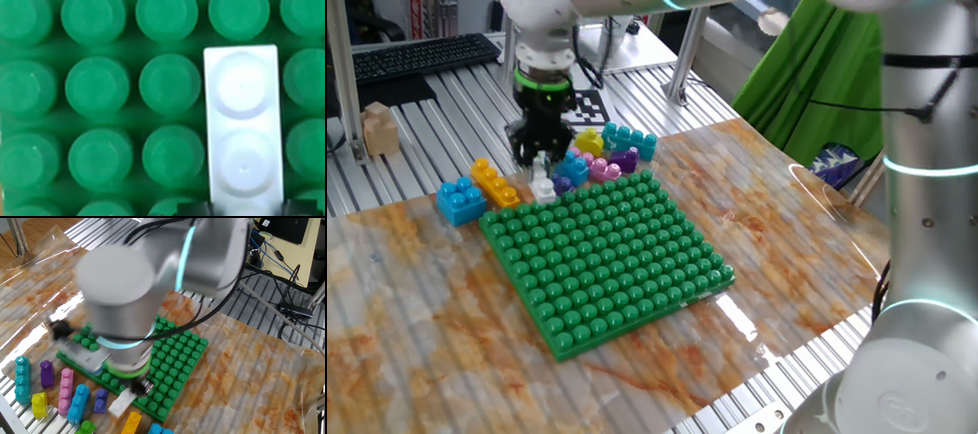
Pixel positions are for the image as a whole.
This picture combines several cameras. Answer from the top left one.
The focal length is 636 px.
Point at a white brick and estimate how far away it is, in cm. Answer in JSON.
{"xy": [245, 123], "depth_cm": 17.8}
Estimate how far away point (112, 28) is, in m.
0.217
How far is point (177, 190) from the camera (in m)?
0.219
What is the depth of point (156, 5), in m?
0.215
